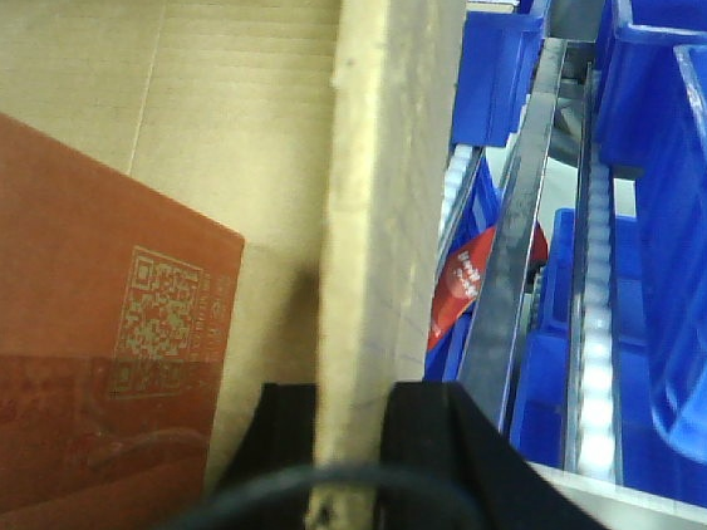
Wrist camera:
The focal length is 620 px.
The carton at 241,91 lies at roughly 287 mm from the camera.
Pixel 584,514 lies at roughly 75 mm from the camera.
Pixel 182,330 lies at roughly 201 mm from the camera.
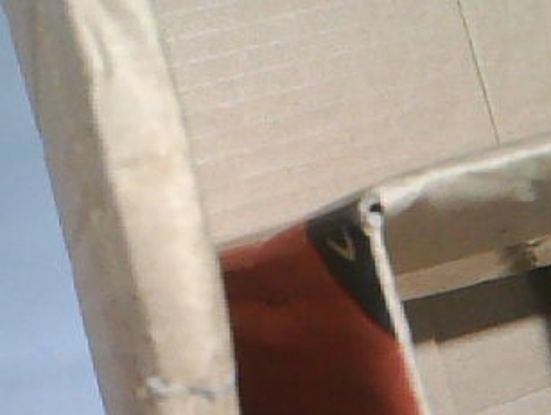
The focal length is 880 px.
The orange-red sheet at 313,376 lies at roughly 200 mm from the camera.
Pixel 463,223 lies at roughly 208 mm from the camera.
Pixel 122,85 lies at roughly 112 mm from the camera.
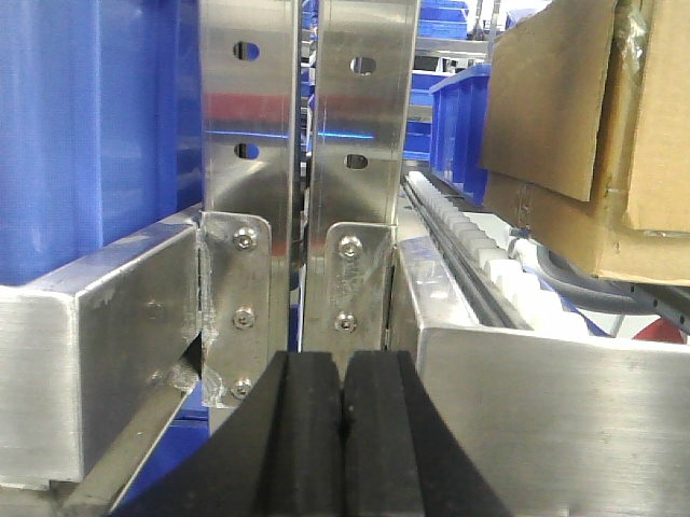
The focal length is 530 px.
Pixel 300,305 lies at roughly 314 mm from the camera.
The perforated uprights at 356,120 lies at roughly 266 mm from the camera.
Pixel 258,165 lies at roughly 272 mm from the camera.
